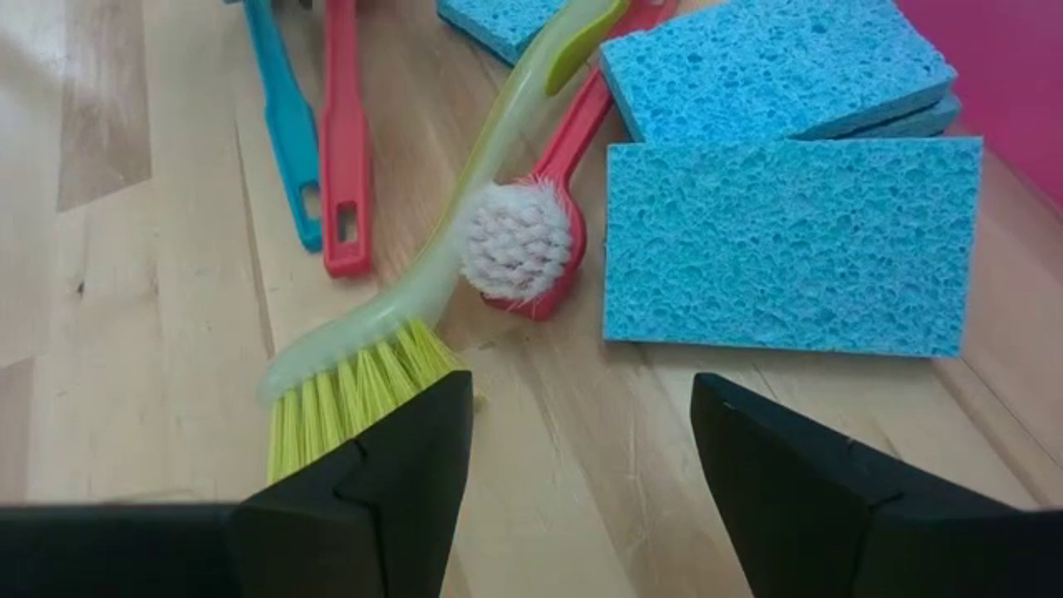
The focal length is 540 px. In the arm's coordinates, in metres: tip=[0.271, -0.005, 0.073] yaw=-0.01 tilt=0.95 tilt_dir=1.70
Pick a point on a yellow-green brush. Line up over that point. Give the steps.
Yellow-green brush: pixel (435, 264)
Spot straight below the gripper: (610, 492)
Offset right in the picture ≈ -0.050 m
Offset up in the picture ≈ 0.063 m
Picture right, in the arm's axes = (cos(yaw), sin(yaw)) = (cos(-0.01), sin(-0.01)) = (1.000, -0.010)
Picture up, in the arm's axes = (-sin(yaw), cos(yaw)) = (0.010, 1.000)
Move = offset right · picture right + offset up · picture up = -0.050 · (1.000, -0.010) + 0.063 · (0.010, 1.000) = (-0.049, 0.064) m
Target = tip + move = (0.271, -0.005) + (-0.049, 0.064) = (0.222, 0.059) m
Distance to move = √((-0.049)² + 0.064²) = 0.081 m
Lined up to begin with (within 0.02 m)? 0.081 ≥ 0.02, so no
